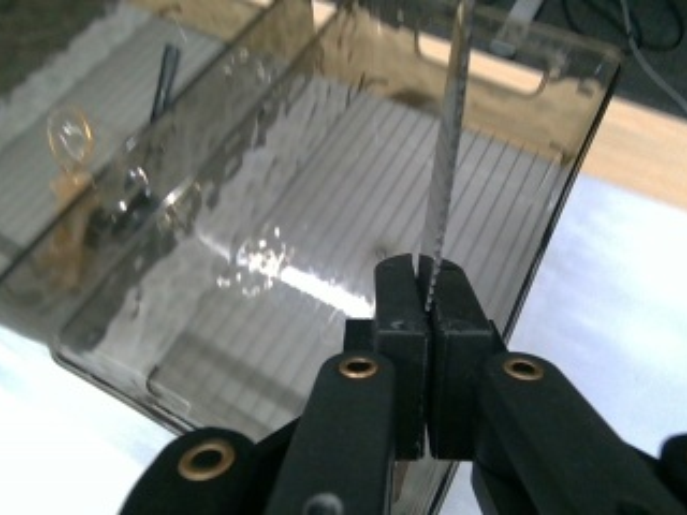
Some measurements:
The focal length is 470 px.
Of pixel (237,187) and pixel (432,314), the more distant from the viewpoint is pixel (237,187).
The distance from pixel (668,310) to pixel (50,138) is 40.5 cm.
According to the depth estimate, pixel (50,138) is 33.0 cm from the camera.
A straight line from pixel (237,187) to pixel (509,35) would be 17.6 cm long.
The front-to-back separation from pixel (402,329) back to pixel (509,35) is 18.4 cm.
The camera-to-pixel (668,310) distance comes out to 24.7 cm.
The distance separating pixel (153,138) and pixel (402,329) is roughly 20.1 cm.
